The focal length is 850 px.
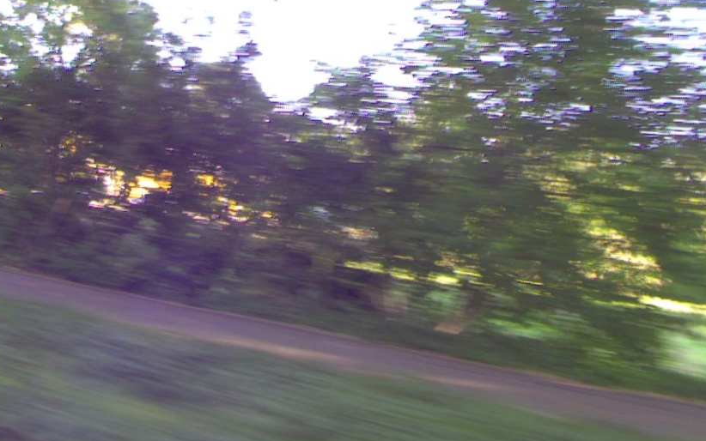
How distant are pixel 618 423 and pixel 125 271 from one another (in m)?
7.74

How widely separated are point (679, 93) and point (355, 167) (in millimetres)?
5108

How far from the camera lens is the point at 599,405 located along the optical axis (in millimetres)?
8256

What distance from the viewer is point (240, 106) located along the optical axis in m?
15.4

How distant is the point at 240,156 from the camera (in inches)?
551

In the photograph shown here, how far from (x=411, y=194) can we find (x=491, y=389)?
562 centimetres

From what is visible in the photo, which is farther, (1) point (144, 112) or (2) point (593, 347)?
(1) point (144, 112)

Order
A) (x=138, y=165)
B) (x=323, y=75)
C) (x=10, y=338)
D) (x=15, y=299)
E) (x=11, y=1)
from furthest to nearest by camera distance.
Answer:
(x=11, y=1), (x=323, y=75), (x=138, y=165), (x=15, y=299), (x=10, y=338)

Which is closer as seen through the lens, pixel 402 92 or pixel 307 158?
pixel 402 92

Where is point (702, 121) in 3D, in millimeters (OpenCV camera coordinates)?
(3986, -1117, 10720)

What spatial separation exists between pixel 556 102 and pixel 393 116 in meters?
3.24

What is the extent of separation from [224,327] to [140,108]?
6165 millimetres

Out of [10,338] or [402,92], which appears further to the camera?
[402,92]

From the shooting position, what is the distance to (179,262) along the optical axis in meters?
16.0

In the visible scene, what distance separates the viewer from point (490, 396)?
776cm

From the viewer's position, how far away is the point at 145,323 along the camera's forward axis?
8996mm

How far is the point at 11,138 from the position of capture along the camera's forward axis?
16.1m

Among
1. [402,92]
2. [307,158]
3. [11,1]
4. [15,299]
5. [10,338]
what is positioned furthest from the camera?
[11,1]

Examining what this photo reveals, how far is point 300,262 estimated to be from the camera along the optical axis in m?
13.1

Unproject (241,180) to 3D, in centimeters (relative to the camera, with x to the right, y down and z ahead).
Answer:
(-177, -61, 1338)

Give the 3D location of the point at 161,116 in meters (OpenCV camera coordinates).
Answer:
(-3.24, -1.70, 13.97)

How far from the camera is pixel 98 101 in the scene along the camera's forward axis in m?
16.4

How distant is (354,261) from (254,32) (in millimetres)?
4049
